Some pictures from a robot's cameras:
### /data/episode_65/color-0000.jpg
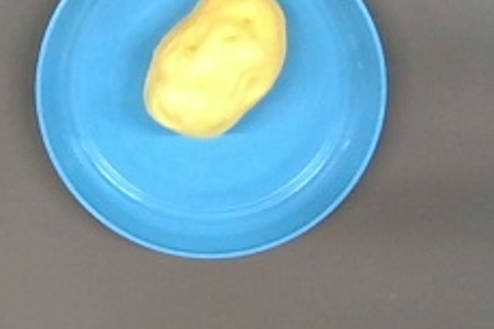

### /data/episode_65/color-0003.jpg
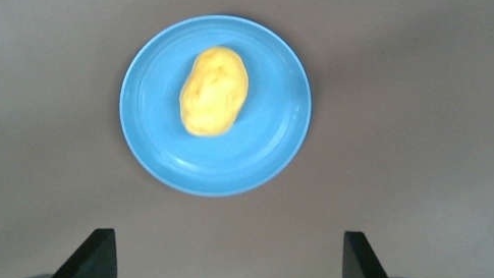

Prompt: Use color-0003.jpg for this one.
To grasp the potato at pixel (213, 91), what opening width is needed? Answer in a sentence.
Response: I'd estimate 2.4 inches.

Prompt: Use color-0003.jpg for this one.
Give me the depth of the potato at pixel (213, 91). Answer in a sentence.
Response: It's 15.0 inches away.

